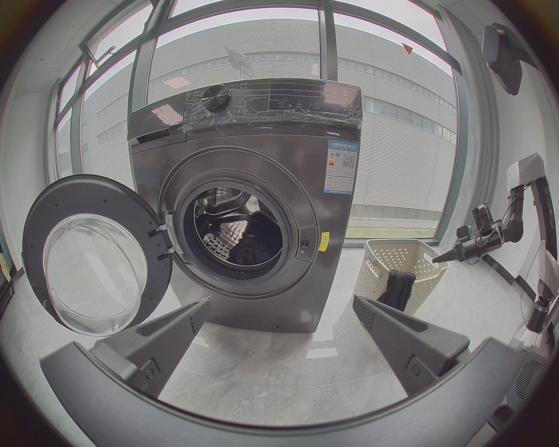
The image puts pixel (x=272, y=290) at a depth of 454 mm.
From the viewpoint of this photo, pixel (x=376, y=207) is 1149 mm away.
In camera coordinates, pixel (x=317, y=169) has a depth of 294 mm.
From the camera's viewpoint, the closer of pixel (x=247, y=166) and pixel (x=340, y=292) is pixel (x=247, y=166).
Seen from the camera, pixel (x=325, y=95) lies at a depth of 230 mm.
